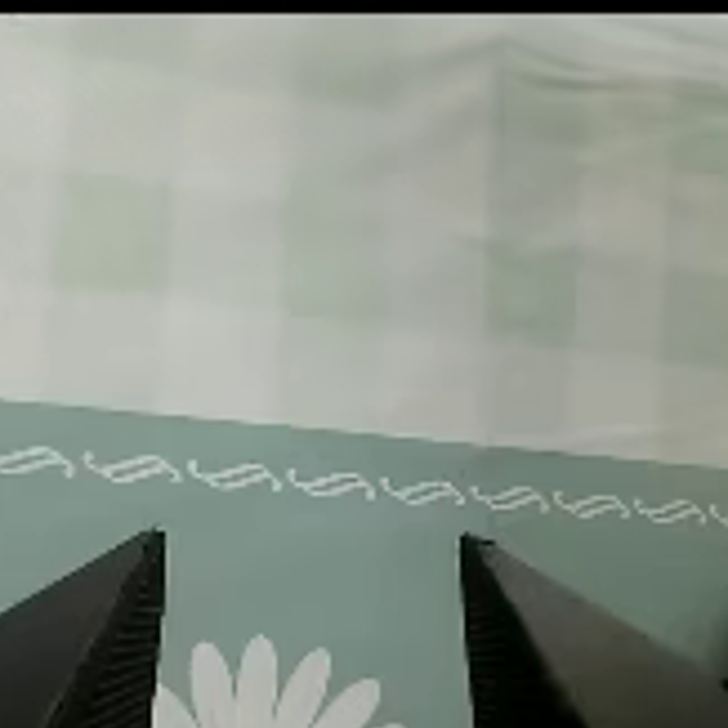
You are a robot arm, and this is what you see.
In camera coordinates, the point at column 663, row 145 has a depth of 42.9 centimeters.
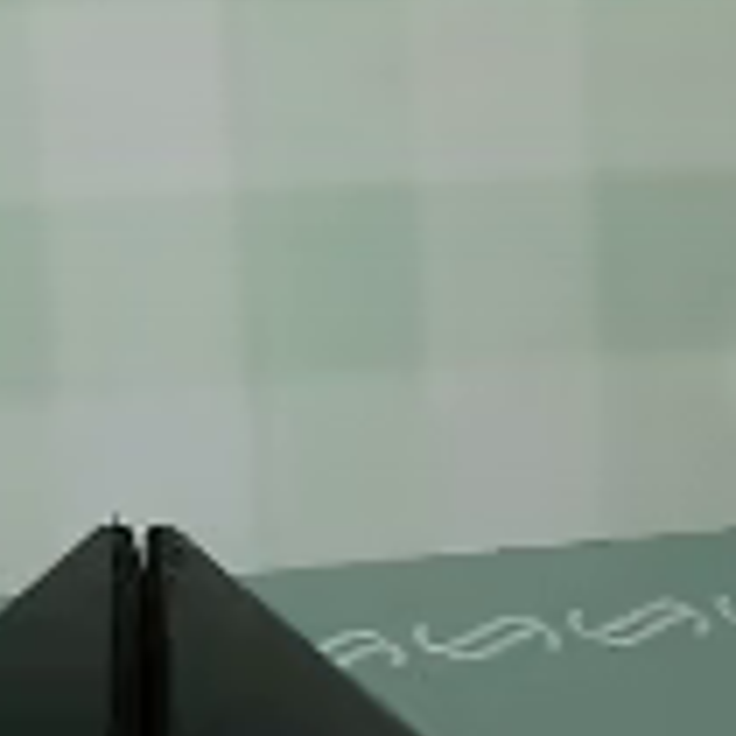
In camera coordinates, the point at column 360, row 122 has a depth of 34.2 centimeters.
